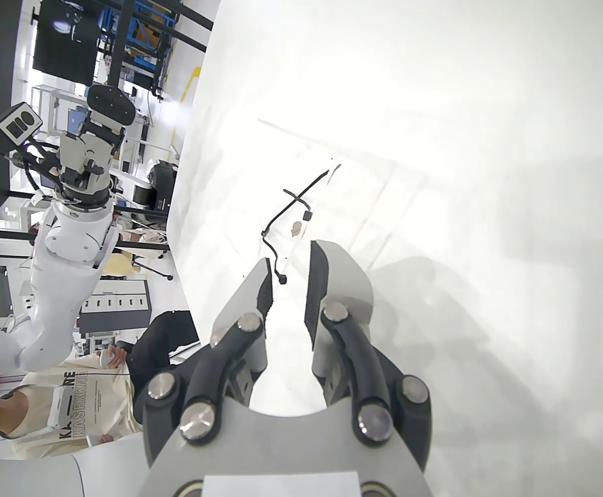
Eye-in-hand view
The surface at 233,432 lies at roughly six centimetres from the camera.
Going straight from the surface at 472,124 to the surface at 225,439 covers sixteen centimetres.
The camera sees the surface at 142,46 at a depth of two hundred eighty-four centimetres.
